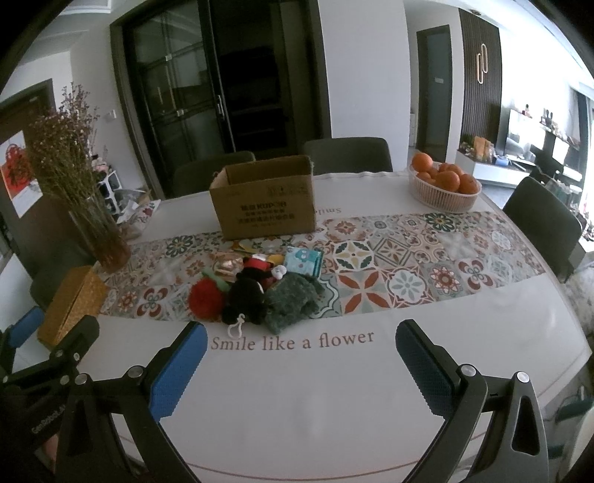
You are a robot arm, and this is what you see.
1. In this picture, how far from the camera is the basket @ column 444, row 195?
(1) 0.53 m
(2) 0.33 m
(1)
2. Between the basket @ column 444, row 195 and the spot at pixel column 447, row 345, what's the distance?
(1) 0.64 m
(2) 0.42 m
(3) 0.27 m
(2)
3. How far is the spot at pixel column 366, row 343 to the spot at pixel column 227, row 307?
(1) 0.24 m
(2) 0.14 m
(1)
